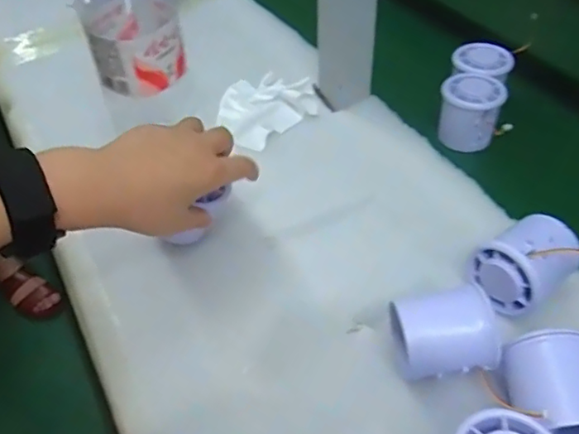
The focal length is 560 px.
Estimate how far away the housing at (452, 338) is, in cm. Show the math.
Opposite edges: (395, 340), (495, 318)
Actual span ~ 6.5 cm
Span in pixels = sqrt((495 - 395)**2 + (340 - 318)**2) = 102 px
Depth = focal length * actual span / span in pixels = 560 * 6.5 / 102 = 35.7 cm
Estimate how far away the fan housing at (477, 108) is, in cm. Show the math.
Opposite edges: (469, 73), (469, 152)
Actual span ~ 7.6 cm
Span in pixels = 152 - 73 = 79 px
Depth = focal length * actual span / span in pixels = 560 * 7.6 / 79 = 53.9 cm
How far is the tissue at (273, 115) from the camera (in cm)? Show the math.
Opposite edges: (229, 129), (309, 77)
Actual span ~ 9.8 cm
Span in pixels = sqrt((309 - 229)**2 + (129 - 77)**2) = 95 px
Depth = focal length * actual span / span in pixels = 560 * 9.8 / 95 = 57.8 cm
